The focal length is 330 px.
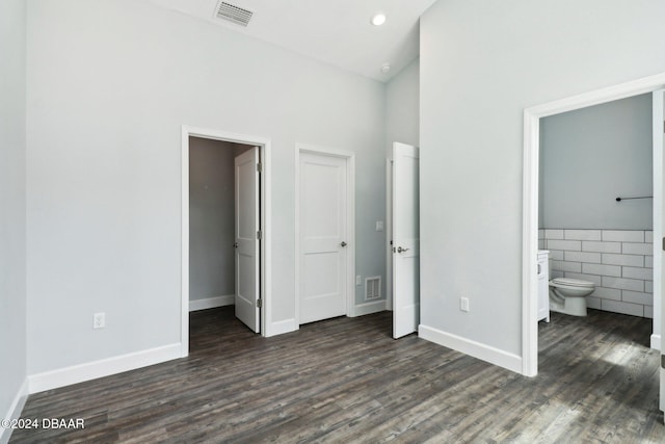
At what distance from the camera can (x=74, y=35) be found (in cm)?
248

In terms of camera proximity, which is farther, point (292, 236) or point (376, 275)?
point (376, 275)

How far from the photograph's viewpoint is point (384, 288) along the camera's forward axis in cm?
447

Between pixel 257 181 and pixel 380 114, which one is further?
pixel 380 114

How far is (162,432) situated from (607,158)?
220 inches

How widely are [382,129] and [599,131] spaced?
2870 millimetres

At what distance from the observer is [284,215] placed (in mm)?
3564

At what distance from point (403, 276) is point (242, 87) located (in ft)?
8.27

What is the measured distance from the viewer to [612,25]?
2.15m

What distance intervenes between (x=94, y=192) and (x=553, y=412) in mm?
3576

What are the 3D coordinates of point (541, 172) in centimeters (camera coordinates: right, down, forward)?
(315, -75, 495)

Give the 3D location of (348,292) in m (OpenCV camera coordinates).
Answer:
(0.20, 0.89, 4.16)

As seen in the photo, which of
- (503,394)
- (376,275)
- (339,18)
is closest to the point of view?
(503,394)

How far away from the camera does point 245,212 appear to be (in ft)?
12.4

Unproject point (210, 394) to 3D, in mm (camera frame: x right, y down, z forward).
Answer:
(-862, 1218, 2322)

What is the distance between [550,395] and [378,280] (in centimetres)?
235

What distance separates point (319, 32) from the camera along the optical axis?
3408 millimetres

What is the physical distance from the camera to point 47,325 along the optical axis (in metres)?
2.40

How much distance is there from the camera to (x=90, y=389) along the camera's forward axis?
2398 mm

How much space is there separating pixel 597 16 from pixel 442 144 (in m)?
1.39

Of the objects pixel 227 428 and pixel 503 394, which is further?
pixel 503 394

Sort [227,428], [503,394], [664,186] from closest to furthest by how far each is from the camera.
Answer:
[664,186]
[227,428]
[503,394]

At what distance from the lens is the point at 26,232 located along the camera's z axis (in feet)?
7.56
